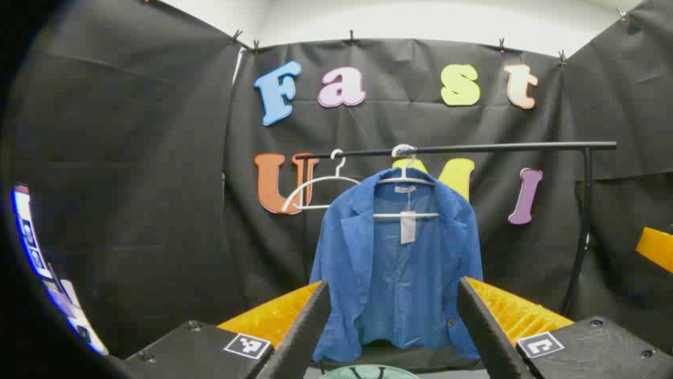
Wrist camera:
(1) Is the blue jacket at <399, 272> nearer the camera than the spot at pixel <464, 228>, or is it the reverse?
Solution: spot at pixel <464, 228>
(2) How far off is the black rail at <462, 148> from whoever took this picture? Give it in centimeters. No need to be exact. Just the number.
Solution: 46
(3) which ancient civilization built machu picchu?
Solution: machu picchu was built by the inca.
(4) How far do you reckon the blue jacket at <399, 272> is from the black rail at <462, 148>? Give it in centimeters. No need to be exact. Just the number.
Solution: 37
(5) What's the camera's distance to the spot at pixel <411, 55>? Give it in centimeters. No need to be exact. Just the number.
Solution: 99
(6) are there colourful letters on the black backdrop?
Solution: yes, there are
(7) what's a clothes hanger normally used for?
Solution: it's used to hang up clothes so they keep their shape and don't crease.
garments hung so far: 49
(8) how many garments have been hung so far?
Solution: 49 garments have been hung so far.
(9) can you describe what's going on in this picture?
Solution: a piece of clothing hangs on a rail in front of black fabric, with colourful letters stuck up behind it. two gripper fingers with yellow parts reach in from the bottom of the view. there are also some square black and white markers on the gripper.
